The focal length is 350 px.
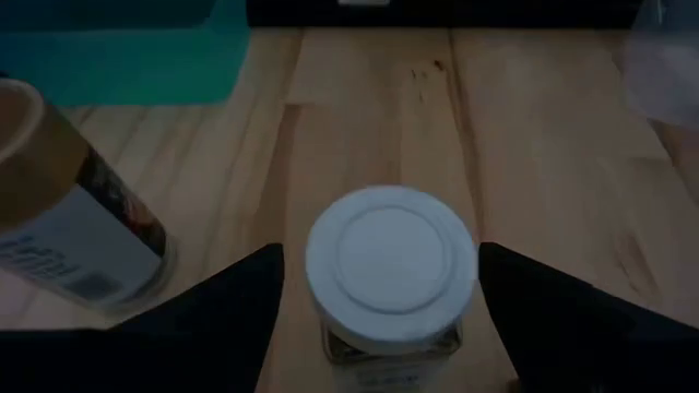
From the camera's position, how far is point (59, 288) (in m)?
0.16

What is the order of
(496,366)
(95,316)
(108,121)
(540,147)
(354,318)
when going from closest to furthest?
(354,318), (496,366), (95,316), (540,147), (108,121)

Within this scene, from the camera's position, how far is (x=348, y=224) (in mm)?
98

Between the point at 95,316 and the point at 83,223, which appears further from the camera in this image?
the point at 95,316

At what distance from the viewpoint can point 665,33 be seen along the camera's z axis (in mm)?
306

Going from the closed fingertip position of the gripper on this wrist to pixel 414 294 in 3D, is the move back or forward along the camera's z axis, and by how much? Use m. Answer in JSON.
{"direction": "back", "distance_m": 0.023}

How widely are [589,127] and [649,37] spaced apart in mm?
129

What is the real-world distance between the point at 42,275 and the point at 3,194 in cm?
4.7

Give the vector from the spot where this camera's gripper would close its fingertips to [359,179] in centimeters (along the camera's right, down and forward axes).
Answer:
(-0.5, -3.3, 13.3)

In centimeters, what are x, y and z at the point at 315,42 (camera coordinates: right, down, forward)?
(-3.6, -15.4, 34.3)

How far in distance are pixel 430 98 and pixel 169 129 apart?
211 mm

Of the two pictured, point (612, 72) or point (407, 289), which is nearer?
point (407, 289)

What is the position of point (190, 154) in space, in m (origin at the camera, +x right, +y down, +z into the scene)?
(-0.121, -0.034, 0.263)

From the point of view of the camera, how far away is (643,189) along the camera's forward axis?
228 mm

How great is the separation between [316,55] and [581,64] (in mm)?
236

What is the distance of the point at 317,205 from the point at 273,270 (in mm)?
140

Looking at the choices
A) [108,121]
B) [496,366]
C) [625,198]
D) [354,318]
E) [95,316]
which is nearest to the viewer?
[354,318]

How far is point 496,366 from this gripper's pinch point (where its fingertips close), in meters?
0.11

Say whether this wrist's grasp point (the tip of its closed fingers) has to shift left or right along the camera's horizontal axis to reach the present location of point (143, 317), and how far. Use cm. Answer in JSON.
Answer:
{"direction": "left", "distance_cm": 4.7}

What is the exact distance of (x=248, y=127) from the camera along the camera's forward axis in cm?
27.8

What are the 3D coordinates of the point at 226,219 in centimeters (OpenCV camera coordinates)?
(-8.1, 1.3, 22.8)

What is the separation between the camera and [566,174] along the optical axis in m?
0.24

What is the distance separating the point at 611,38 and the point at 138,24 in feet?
1.52

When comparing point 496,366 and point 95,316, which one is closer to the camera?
point 496,366

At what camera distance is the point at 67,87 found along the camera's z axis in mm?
285

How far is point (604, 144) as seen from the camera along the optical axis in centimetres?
25.2

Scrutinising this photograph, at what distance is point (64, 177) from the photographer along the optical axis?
132mm
